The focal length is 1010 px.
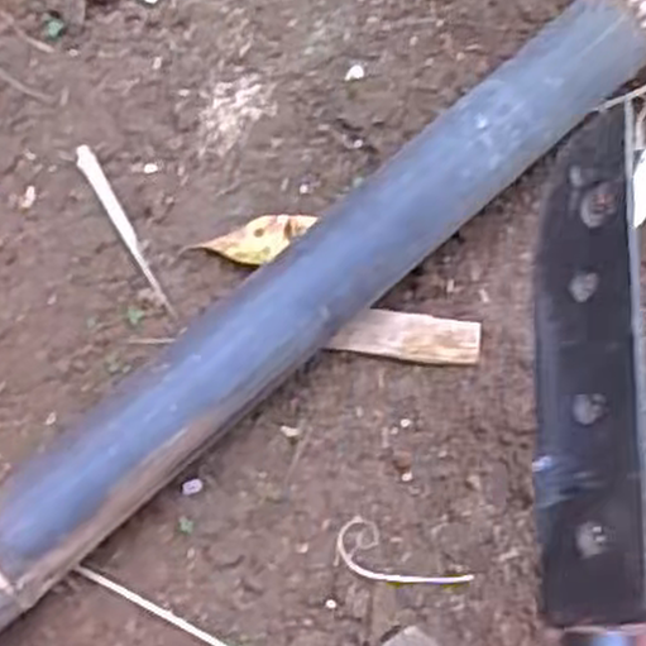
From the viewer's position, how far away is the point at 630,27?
21.30 inches

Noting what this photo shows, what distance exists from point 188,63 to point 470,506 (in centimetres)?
30.6

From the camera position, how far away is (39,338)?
0.57 meters

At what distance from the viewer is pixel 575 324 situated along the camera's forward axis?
42.3 centimetres

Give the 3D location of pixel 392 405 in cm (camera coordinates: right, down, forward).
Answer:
(3.9, 4.6, 56.8)

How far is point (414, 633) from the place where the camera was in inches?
21.11

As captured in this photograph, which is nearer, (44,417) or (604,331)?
(604,331)

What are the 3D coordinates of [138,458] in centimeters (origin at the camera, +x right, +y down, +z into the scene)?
(-9.2, 6.8, 51.2)

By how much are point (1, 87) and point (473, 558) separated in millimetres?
382

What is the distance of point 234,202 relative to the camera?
1.932 ft

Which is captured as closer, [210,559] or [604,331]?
[604,331]

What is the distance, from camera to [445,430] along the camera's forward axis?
56.6 centimetres

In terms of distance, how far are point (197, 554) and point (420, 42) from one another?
0.33 m

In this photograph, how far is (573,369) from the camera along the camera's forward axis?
418 mm

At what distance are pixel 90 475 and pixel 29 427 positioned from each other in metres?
0.08

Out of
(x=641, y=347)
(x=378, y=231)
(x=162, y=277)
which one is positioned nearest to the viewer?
(x=641, y=347)

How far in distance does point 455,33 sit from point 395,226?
149mm

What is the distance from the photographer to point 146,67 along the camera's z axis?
60.3cm

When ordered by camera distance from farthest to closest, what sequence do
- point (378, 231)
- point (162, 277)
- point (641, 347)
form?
point (162, 277) > point (378, 231) > point (641, 347)

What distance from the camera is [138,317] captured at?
574mm

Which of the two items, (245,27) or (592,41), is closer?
(592,41)

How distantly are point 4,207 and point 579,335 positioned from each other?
0.35 metres

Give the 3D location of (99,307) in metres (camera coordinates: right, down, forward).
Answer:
(-0.125, -0.008, 0.573)
